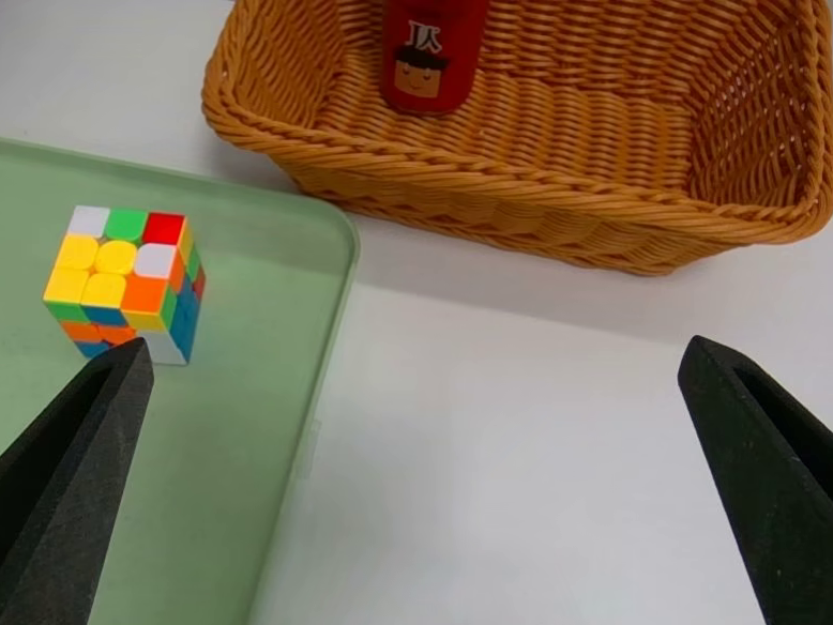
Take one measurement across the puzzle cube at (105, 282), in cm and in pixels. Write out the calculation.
Real size: about 7.5 cm
Endpoints: (49, 277), (202, 291)
Size in the image = sqrt((202 - 49)^2 + (291 - 277)^2) = 154 px
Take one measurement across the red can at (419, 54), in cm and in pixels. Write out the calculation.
Real size: about 5.4 cm
Endpoints: (382, 53), (478, 58)
Size in the image = sqrt((478 - 382)^2 + (58 - 53)^2) = 96 px
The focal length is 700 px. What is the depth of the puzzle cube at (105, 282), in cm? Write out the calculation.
Depth = focal length * real size / size in the image = 700 * 7.5 / 154 = 34.1 cm
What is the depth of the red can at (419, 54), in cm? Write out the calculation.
Depth = focal length * real size / size in the image = 700 * 5.4 / 96 = 39.4 cm
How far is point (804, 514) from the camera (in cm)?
8.3
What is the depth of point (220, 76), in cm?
33.4
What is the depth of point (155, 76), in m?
0.454
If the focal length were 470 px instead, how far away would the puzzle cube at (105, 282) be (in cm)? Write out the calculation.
Depth = focal length * real size / size in the image = 470 * 7.5 / 154 = 22.9 cm
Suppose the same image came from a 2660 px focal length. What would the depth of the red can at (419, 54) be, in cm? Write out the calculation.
Depth = focal length * real size / size in the image = 2660 * 5.4 / 96 = 149.6 cm
